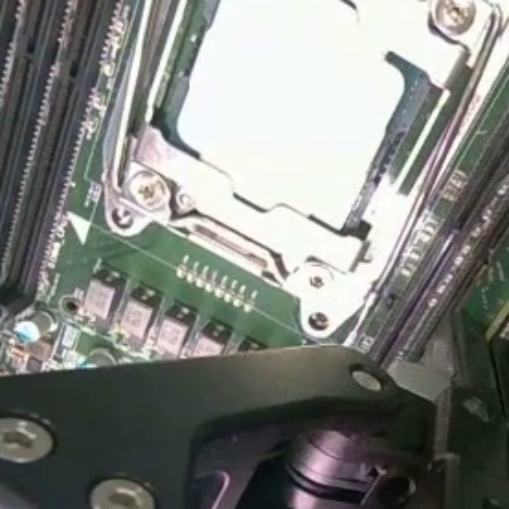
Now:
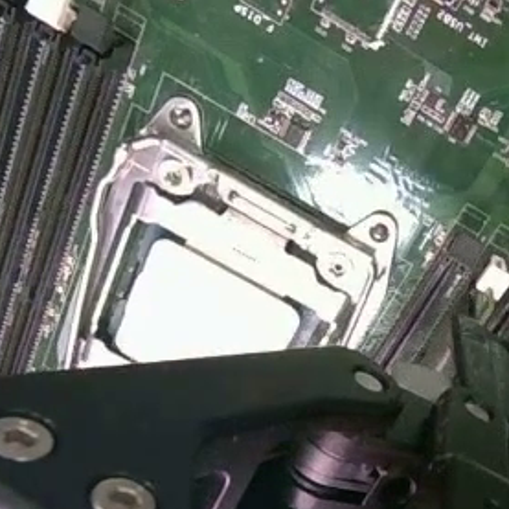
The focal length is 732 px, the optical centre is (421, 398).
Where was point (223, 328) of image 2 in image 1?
[309, 102]
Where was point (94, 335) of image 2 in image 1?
[148, 126]
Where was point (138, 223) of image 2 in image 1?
out of view
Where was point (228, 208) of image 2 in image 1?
out of view
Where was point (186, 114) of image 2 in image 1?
out of view
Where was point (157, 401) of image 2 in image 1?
on the gripper
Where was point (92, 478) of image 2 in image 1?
on the gripper
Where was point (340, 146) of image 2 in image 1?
out of view
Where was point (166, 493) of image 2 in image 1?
on the gripper
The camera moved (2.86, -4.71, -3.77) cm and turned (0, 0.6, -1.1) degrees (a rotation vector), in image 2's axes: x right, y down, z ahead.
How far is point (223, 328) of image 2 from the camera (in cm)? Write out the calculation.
Same point in image 1: (309, 102)
Lens distortion: small
With the camera's turn undone = (309, 102) rotated by (0, -0.6, 1.1) degrees = (307, 99)
Disparity in y = 99 - 328 = -229 px
Pixels from centre = 99 - 398 = -299 px
Depth = (focal length * move down - pixels from centre * move ahead) / disparity = (732 * (-4.71) - (-299) * (-3.77)) / (-229) = (-3447.72 - 1127.23) / (-229) = -4574.95 / (-229) = 20.0 cm
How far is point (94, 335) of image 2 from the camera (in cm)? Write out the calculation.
Same point in image 1: (148, 126)
Lens distortion: small
With the camera's turn undone = (148, 126) rotated by (0, -0.6, 1.1) degrees = (145, 120)
Disparity in y = 120 - 335 = -215 px
Pixels from centre = 120 - 398 = -278 px
Depth = (focal length * move down - pixels from centre * move ahead) / disparity = (732 * (-4.71) - (-278) * (-3.77)) / (-215) = (-3447.72 - 1048.06) / (-215) = -4495.78 / (-215) = 20.9 cm
